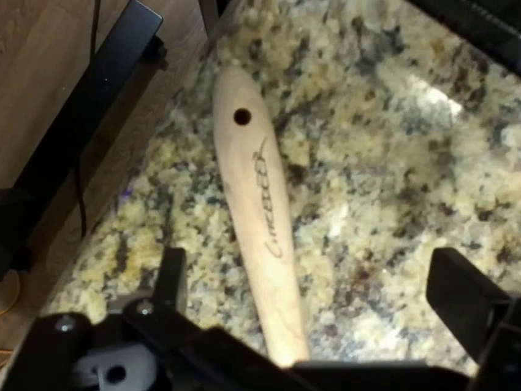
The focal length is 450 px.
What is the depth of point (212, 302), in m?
0.183
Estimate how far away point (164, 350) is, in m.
0.097
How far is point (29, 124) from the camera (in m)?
0.971
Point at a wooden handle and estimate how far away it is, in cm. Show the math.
Pixel: (244, 135)
Edge pixels: (233, 222), (288, 209)
Size in pixels = sqrt((288 - 233)**2 + (222 - 209)**2) = 57 px
True size ~ 2.0 cm
Distance from the camera = focal length * true size / size in pixels = 450 * 2.0 / 57 = 15.8 cm
